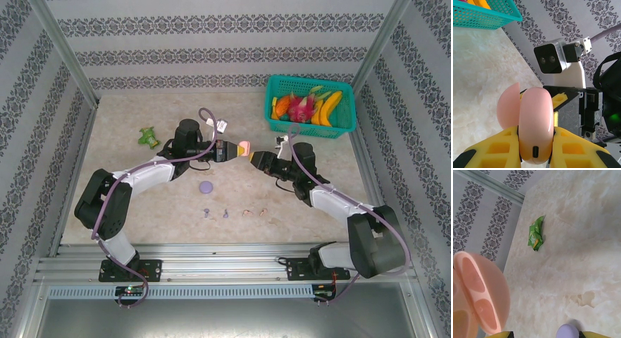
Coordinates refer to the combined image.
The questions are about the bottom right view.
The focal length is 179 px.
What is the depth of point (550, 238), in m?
0.475
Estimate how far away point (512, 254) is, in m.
0.715
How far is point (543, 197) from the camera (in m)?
0.602
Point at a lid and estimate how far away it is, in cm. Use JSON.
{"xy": [484, 293], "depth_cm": 8.8}
